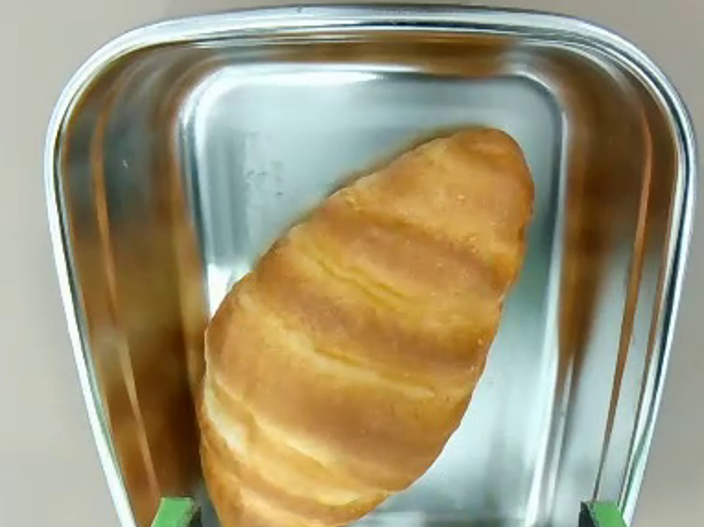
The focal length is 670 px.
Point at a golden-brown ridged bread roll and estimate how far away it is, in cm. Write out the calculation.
Location: (365, 339)
Opposite edges: (274, 243), (457, 427)
Size in pixels = √((457 − 274)² + (427 − 243)²) = 260 px
Real size ≈ 5.8 cm
Depth = focal length × real size ÷ size in pixels = 670 × 5.8 ÷ 260 = 14.9 cm
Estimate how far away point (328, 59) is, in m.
0.149
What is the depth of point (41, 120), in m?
0.160
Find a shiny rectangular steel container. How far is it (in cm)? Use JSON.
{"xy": [623, 210], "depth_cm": 13.8}
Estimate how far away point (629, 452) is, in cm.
14.2
